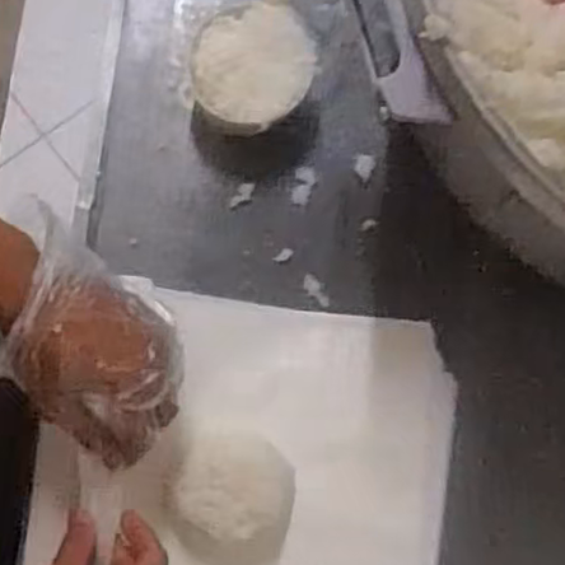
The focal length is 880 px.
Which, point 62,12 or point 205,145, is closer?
point 205,145

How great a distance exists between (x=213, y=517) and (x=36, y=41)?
1.184 metres

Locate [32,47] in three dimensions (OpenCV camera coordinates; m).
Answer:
(-0.446, -0.419, 1.527)

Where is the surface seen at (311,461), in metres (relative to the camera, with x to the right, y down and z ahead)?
(0.019, 0.126, 0.625)

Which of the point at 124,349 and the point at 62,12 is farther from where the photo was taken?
the point at 62,12

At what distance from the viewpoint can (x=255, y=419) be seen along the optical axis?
621mm

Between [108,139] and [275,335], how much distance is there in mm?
198

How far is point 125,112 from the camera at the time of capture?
0.667m

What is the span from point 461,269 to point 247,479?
219mm

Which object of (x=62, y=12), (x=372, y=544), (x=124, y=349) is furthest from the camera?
(x=62, y=12)

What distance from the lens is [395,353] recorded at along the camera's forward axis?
0.640 m

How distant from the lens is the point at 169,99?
0.669m

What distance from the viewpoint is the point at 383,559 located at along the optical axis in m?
0.616

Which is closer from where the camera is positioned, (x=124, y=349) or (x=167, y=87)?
(x=124, y=349)

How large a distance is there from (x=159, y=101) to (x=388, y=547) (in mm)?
366

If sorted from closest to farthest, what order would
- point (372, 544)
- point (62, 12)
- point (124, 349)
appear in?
point (124, 349) → point (372, 544) → point (62, 12)

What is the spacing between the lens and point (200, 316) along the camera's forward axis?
2.030ft

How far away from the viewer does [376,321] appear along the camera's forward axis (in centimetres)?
64.3

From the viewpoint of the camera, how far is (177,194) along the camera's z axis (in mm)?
655

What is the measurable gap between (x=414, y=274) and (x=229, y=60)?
202 mm

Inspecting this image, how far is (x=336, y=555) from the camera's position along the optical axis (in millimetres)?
615

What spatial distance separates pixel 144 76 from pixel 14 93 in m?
0.914

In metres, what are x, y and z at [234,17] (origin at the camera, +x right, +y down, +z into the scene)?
(-0.035, -0.190, 0.629)
